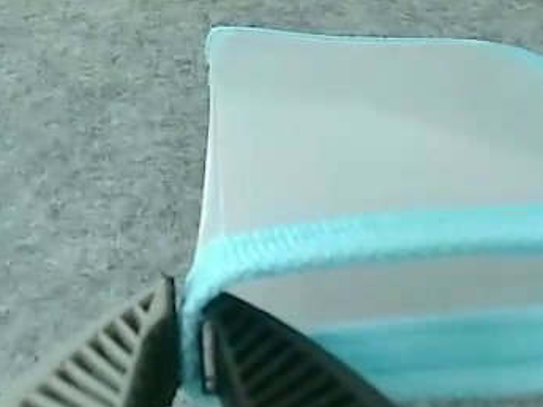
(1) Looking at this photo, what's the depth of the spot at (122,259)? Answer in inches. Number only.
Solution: 10.2
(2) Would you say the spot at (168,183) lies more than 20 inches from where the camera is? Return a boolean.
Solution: False
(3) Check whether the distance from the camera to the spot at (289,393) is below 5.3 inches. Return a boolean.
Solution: True
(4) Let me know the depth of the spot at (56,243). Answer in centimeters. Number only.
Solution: 26.2
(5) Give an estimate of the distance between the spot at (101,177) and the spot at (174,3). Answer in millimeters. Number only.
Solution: 111
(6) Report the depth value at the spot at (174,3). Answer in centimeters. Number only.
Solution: 34.6
